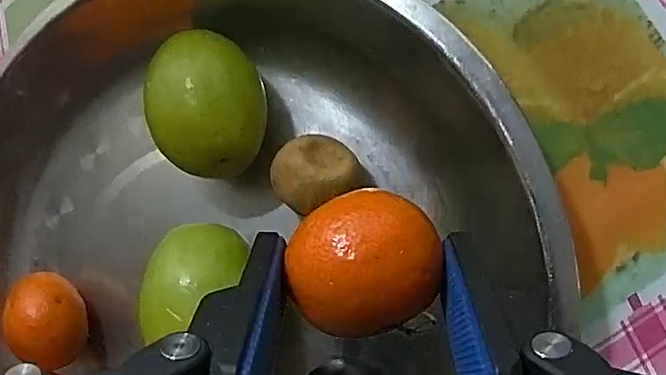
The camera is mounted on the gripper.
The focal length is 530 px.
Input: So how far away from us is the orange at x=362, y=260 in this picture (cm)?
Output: 10.5
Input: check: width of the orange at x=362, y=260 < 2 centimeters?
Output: no
